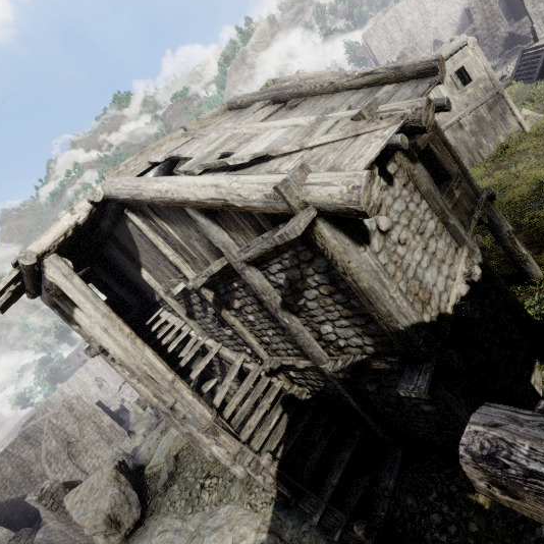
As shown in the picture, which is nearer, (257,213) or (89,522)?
(257,213)

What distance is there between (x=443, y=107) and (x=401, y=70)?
203 centimetres

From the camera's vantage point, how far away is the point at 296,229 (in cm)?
400

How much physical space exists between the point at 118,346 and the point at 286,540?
21.4 feet

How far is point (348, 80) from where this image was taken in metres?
7.52

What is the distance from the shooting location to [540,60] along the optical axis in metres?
20.3

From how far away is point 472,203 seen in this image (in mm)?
7321

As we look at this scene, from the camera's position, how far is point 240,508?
988cm

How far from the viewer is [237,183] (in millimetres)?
5086

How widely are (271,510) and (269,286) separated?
22.0 ft

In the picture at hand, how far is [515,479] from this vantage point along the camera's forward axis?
48.8 inches

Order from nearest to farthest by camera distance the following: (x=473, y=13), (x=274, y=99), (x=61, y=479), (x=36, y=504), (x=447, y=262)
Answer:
(x=447, y=262)
(x=274, y=99)
(x=36, y=504)
(x=61, y=479)
(x=473, y=13)

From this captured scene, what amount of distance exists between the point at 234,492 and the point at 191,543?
5.97 ft

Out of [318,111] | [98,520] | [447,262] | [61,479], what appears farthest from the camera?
[61,479]

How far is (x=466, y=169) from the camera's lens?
7404mm

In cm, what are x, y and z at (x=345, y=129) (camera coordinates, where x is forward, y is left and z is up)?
(536, -125, 239)

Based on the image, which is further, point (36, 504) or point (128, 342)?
point (36, 504)

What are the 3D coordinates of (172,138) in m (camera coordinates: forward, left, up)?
(8.77, 2.62, 3.59)

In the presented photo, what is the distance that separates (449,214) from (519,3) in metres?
43.8

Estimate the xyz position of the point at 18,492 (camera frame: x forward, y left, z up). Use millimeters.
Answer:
(34971, 25689, -22406)

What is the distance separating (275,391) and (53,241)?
250 inches

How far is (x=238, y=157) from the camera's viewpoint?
5605mm

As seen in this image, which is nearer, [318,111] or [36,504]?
[318,111]
